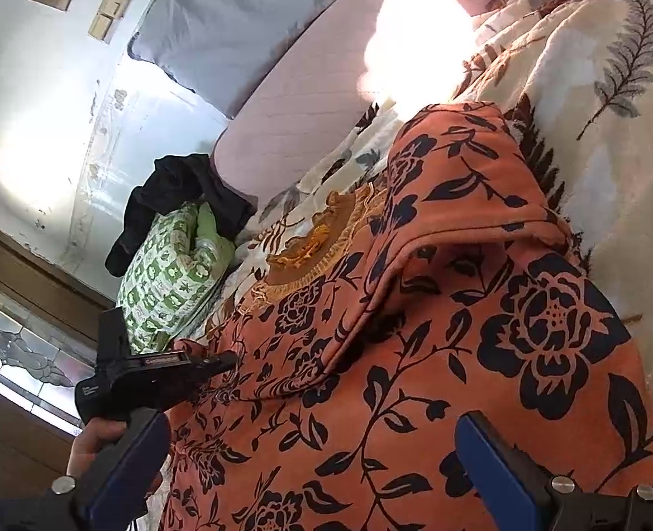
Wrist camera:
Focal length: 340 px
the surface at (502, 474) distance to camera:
7.1 cm.
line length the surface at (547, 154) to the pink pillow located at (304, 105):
42.5 cm.
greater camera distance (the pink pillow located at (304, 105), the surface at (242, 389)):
The pink pillow located at (304, 105).
